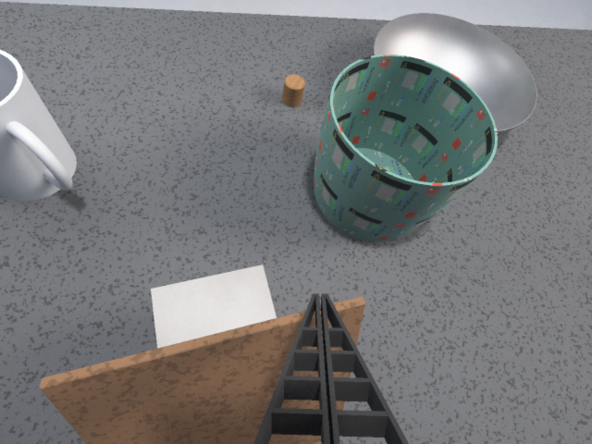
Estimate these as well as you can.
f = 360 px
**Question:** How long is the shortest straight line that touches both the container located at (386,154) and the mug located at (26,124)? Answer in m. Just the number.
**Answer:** 0.204

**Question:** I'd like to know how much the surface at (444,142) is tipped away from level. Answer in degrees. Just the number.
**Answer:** 86

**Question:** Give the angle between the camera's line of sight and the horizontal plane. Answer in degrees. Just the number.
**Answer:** 61

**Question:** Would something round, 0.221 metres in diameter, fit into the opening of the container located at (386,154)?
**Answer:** No.

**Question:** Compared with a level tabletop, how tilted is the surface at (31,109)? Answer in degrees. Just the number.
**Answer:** 90

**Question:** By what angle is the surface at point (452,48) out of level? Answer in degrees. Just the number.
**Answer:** 46

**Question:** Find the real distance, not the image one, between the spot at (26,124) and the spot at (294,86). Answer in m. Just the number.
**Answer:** 0.252

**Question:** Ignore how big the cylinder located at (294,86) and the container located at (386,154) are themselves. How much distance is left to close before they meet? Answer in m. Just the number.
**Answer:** 0.071

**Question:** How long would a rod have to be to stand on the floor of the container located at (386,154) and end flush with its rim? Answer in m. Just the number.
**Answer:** 0.113

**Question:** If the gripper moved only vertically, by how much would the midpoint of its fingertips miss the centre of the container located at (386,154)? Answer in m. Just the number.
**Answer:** 0.190

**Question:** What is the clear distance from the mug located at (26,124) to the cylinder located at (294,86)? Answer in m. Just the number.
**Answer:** 0.227

